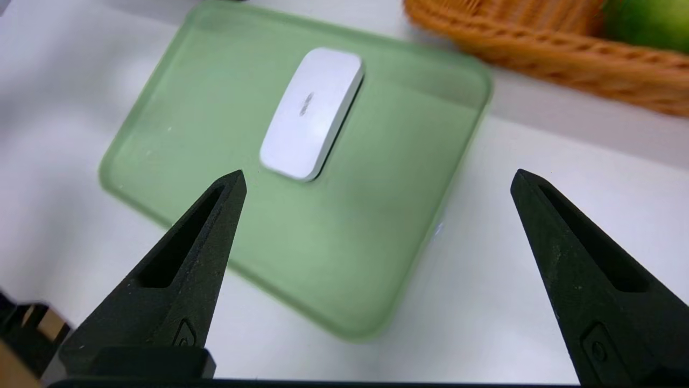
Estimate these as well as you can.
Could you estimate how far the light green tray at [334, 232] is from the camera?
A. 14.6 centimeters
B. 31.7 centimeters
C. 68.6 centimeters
B.
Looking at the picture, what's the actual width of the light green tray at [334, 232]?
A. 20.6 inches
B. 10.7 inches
B.
